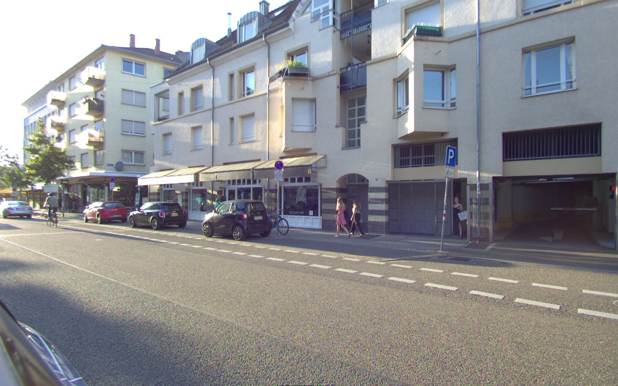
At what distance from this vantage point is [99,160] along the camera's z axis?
3324 cm

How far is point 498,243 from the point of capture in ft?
36.4

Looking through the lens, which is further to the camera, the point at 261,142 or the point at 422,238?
the point at 261,142

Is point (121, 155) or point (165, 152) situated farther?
point (121, 155)

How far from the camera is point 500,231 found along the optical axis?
44.8ft

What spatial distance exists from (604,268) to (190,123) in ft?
74.0

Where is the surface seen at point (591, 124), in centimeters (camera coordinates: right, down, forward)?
(882, -199, 984)

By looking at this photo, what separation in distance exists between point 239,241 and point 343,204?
4.34 meters

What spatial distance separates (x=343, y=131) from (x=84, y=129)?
34089 millimetres

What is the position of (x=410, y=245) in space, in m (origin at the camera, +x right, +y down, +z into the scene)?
(3.65, 1.80, 11.00)

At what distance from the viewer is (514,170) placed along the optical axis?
1099 cm

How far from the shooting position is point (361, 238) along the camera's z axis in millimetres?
13050

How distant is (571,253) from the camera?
920cm

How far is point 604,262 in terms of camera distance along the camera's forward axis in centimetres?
807

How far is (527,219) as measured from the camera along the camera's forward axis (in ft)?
62.0

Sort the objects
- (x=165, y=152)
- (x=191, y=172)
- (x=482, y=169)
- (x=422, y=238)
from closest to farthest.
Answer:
1. (x=482, y=169)
2. (x=422, y=238)
3. (x=191, y=172)
4. (x=165, y=152)

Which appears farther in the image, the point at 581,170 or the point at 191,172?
the point at 191,172

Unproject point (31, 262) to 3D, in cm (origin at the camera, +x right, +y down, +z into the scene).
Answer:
(-625, 157, 736)

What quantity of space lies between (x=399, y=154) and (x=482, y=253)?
549 cm

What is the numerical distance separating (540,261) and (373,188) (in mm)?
6779

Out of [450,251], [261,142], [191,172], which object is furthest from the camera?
[191,172]

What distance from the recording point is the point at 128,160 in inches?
1321

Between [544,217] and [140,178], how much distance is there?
3085cm
